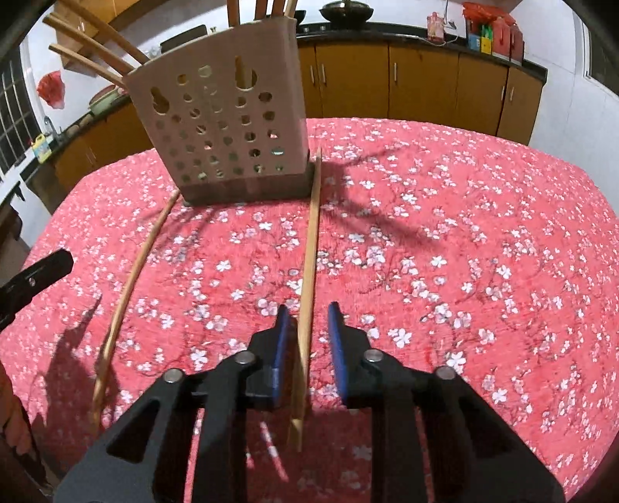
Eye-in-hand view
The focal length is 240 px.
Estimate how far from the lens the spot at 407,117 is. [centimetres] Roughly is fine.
115 centimetres
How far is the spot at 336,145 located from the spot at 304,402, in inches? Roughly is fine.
10 inches
